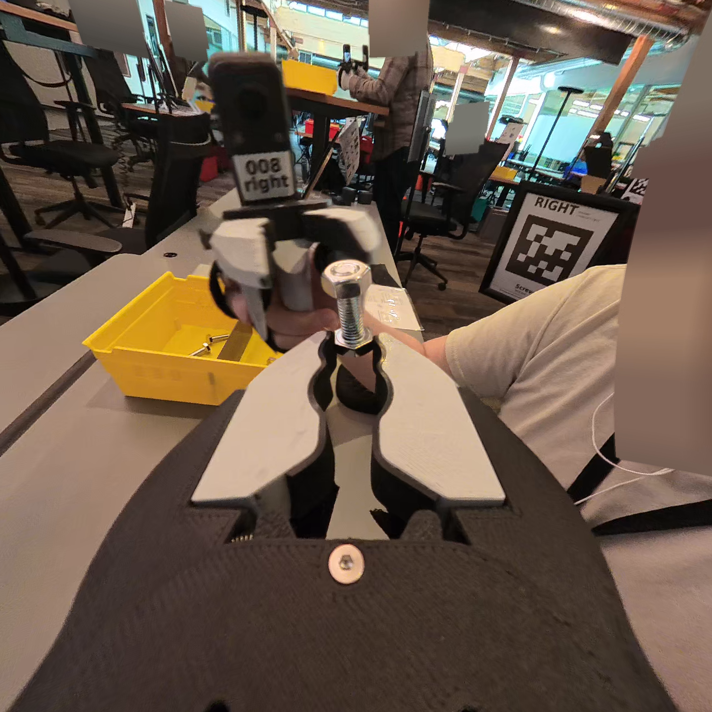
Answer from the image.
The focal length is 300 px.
What's the camera's distance to the yellow bin at pixel (154,376)?
(A) 24.1 cm
(B) 39.4 cm
Answer: (B) 39.4 cm
I need the actual distance from the silver nut at pixel (353,340) to the silver bolt at pixel (350,308), not the on-screen one.
Answer: 1.6 cm
How far away does point (156,223) sit from the point where this was shot?
(A) 202.1 cm
(B) 786.9 cm
(C) 102.5 cm
(D) 398.8 cm
Answer: (C) 102.5 cm
What is the depth value of the silver nut at pixel (353,340)?
(A) 6.1 cm
(B) 8.8 cm
(C) 4.2 cm
(D) 12.7 cm
Answer: (D) 12.7 cm
Camera distance of the grey table at pixel (58,481)?
(A) 33.0 cm
(B) 15.7 cm
(C) 7.4 cm
Answer: (A) 33.0 cm
Distance from camera to point (454,204): does it exceed 160 cm?
(A) No
(B) Yes
Answer: (B) Yes
Quick one: depth of point (506,2)?
(A) 438.1 cm
(B) 117.0 cm
(C) 226.4 cm
Answer: (A) 438.1 cm
